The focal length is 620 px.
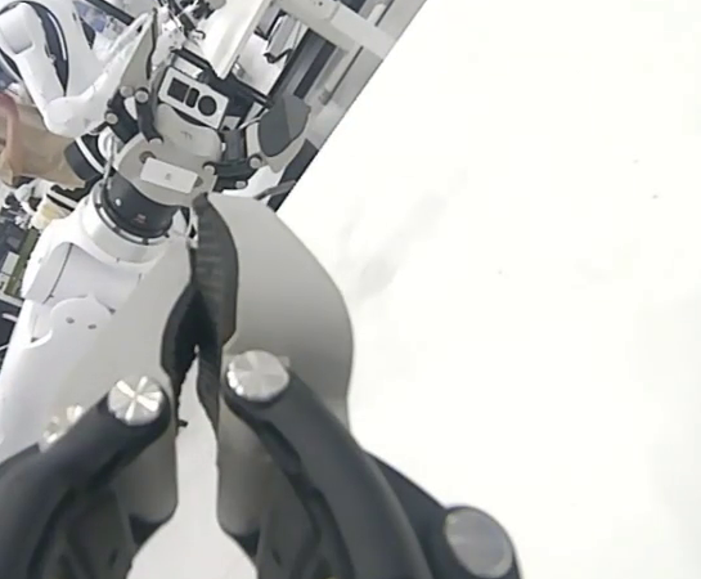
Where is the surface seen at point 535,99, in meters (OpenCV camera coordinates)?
(0.123, -0.134, 0.438)

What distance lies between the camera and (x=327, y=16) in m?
1.458

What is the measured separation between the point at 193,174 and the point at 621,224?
0.830 feet

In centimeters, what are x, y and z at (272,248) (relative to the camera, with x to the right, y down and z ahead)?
(-1.5, -0.8, 10.8)

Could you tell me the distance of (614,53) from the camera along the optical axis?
1.314 ft

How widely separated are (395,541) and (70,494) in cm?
4.0

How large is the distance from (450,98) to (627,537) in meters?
0.352

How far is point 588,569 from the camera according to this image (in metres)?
0.293

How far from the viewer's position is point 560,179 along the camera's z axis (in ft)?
1.295

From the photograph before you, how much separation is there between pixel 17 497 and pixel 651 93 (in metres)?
0.391

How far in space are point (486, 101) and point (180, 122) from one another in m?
0.239

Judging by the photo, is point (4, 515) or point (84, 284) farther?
point (84, 284)

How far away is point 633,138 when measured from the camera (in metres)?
0.367

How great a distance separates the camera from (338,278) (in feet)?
1.765

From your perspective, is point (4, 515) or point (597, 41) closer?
point (4, 515)

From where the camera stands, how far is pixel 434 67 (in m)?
0.554

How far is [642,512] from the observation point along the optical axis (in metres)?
0.287

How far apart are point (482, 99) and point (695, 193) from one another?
0.194 metres

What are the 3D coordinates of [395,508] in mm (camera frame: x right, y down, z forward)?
(5, 26, 75)

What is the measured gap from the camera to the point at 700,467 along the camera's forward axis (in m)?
0.280
